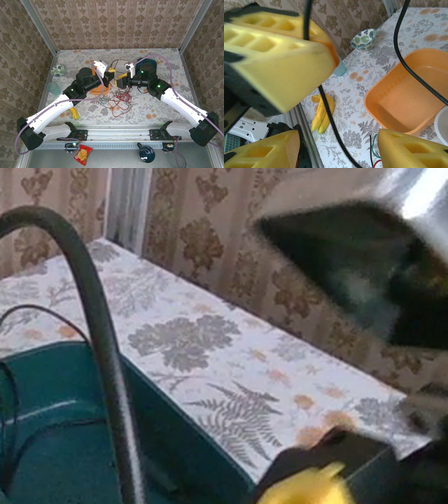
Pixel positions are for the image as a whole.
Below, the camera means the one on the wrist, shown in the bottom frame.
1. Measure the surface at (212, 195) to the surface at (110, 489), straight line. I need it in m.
Roughly 0.429 m in a straight line.
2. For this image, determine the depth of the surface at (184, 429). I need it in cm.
About 53.4 cm from the camera.
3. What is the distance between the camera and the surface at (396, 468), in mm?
The surface at (396, 468) sits about 157 mm away.
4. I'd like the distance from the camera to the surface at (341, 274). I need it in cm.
Roughly 12.3 cm from the viewpoint.
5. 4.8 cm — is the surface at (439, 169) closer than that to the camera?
no
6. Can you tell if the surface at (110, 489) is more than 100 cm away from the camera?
no
